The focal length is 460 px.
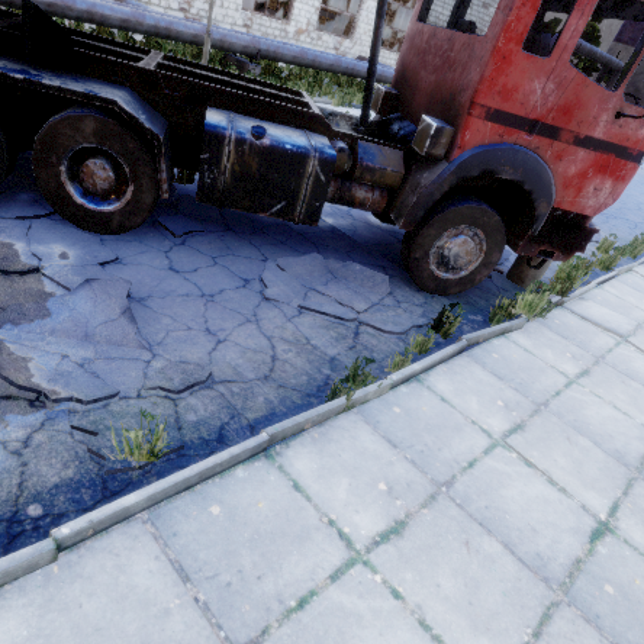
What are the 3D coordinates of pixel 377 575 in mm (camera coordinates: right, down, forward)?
(347, 1601, 2799)

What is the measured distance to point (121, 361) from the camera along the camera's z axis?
373 cm

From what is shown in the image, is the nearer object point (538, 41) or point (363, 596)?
point (363, 596)

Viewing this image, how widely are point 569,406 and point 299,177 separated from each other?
3818 millimetres

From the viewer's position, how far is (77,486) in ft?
8.84

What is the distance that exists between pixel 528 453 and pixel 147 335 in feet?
11.8

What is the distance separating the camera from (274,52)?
59.4ft

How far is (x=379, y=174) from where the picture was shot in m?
5.84

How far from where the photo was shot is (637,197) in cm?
2007

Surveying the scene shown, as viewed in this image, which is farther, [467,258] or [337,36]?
[337,36]

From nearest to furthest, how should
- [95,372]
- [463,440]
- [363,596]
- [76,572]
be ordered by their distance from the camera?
[76,572] → [363,596] → [95,372] → [463,440]

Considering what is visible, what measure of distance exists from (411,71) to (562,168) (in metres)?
2.52

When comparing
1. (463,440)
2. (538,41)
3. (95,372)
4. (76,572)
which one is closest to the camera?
(76,572)

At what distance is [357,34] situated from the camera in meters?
26.2

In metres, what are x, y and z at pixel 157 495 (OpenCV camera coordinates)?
(-1.02, 1.07, 2.69)

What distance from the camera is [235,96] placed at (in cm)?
539

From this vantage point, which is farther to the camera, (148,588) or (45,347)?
(45,347)

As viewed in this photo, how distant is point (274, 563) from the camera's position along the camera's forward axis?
2.66m

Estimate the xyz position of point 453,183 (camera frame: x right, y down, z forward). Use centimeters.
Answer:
(145, -152, 552)

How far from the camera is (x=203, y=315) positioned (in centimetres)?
462

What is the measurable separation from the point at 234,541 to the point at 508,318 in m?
5.19

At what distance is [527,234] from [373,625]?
5082 mm

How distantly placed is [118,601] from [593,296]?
8.68m
